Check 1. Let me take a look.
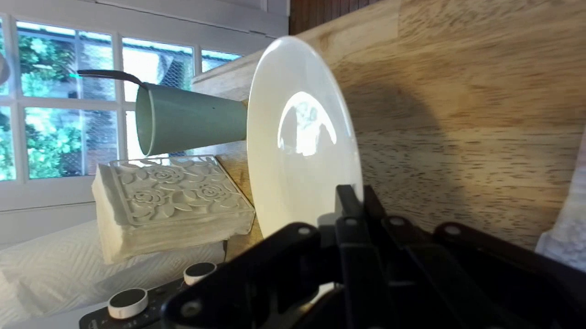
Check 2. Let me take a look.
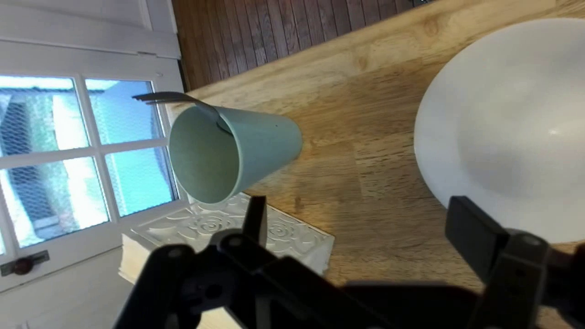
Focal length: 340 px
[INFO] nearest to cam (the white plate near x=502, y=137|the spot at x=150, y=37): the white plate near x=502, y=137
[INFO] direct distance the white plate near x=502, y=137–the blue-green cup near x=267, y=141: 20.3 cm
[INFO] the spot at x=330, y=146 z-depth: 37.1 cm
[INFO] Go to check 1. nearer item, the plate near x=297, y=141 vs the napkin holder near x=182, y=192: the plate
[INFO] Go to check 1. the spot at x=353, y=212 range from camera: 13.7 cm
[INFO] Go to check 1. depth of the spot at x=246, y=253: 10.8 cm
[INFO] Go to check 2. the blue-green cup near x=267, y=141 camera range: 31.0 cm
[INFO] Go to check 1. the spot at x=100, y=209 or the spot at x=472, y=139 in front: the spot at x=472, y=139
